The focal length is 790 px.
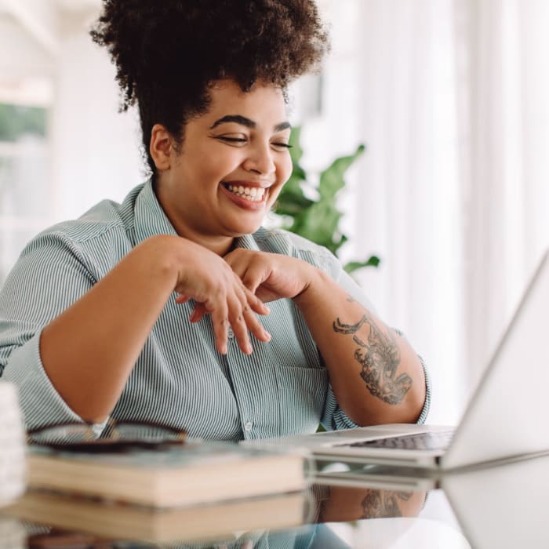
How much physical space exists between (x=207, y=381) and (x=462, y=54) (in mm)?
2263

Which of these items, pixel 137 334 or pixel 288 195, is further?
pixel 288 195

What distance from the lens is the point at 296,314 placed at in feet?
5.04

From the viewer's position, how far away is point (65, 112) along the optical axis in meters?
5.26

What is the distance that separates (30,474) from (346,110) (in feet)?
12.0

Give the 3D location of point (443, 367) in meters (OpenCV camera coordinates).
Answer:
(0.68, 0.37, 3.18)

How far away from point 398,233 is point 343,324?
2015 millimetres

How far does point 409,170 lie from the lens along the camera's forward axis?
3344 mm

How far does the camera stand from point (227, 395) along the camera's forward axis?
1.36m

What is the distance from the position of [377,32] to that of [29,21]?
2.23 meters

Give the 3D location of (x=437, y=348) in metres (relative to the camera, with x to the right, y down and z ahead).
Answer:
(0.65, 0.30, 3.19)

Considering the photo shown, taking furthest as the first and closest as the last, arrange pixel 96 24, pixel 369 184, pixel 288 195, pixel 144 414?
pixel 369 184, pixel 288 195, pixel 96 24, pixel 144 414

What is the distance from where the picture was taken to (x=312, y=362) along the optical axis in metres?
1.52

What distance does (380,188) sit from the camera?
3.52 m

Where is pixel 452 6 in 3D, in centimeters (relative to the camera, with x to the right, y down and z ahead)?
(72, -108, 321)

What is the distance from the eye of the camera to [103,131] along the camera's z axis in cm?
514

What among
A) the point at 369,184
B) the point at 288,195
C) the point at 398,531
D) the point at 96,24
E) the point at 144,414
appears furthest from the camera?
the point at 369,184

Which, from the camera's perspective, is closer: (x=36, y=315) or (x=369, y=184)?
(x=36, y=315)

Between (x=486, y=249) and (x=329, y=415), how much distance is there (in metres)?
1.60

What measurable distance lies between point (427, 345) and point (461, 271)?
0.34 metres

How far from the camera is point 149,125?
5.12ft

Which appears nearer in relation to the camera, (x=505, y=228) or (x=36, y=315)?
(x=36, y=315)

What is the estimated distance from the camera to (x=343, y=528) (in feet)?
2.17
